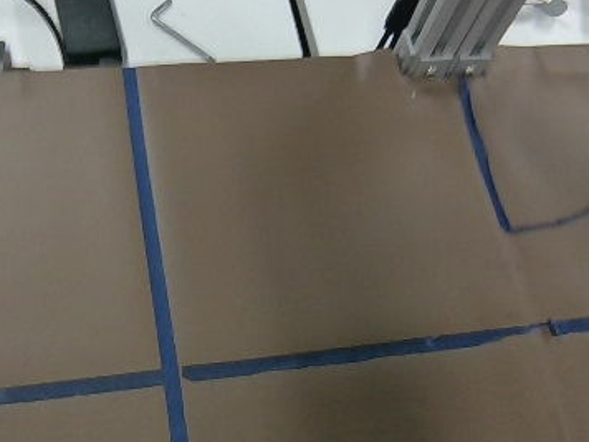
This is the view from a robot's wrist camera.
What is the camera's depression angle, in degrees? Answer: 60 deg
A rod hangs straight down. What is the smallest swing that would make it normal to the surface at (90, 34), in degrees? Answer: 2 deg
